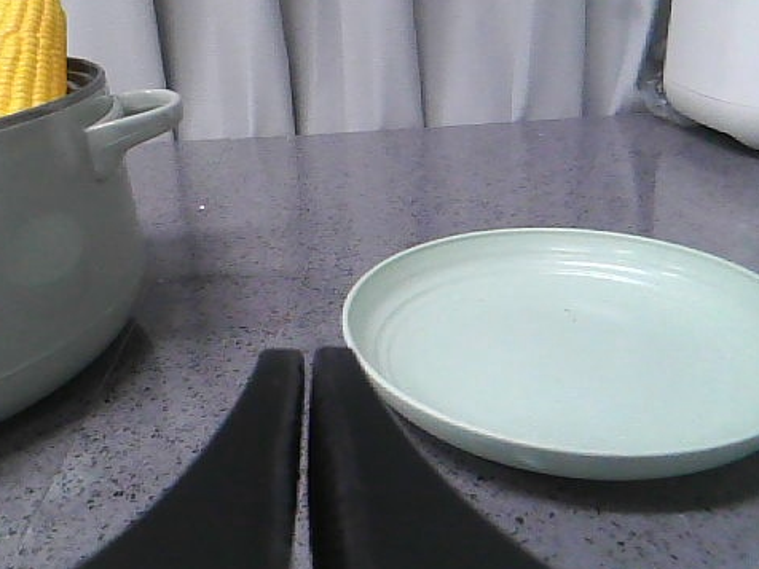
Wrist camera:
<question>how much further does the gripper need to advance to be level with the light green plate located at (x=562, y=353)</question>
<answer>About 21.2 centimeters.</answer>
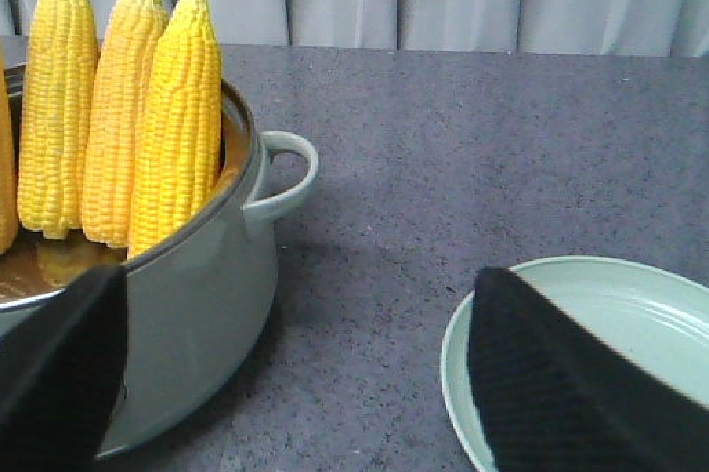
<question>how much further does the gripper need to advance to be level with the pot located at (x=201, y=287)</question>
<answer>About 19.1 centimeters.</answer>
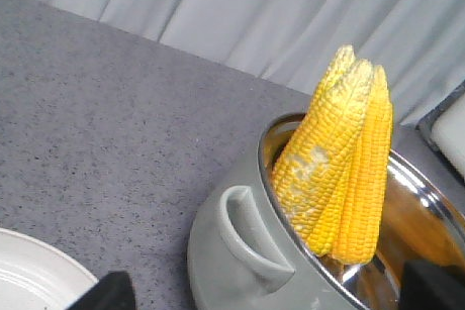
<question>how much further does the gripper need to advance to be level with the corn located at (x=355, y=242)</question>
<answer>About 28.0 centimeters.</answer>
